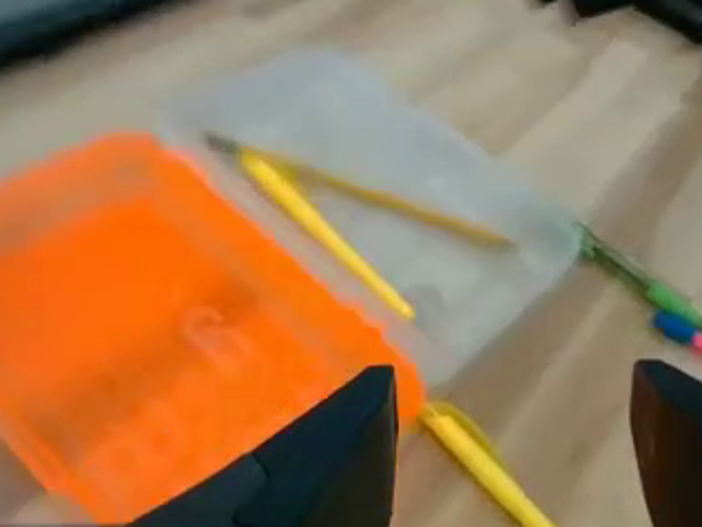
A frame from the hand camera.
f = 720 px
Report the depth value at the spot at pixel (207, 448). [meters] 0.316 m.
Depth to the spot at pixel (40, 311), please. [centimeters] 35.0 cm.
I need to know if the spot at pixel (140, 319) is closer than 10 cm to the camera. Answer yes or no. No.
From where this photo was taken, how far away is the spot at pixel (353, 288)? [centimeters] 37.9 cm.
